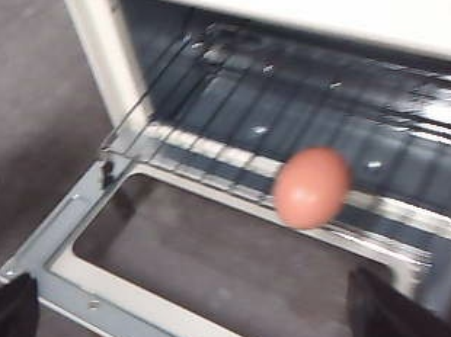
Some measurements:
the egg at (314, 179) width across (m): 0.049
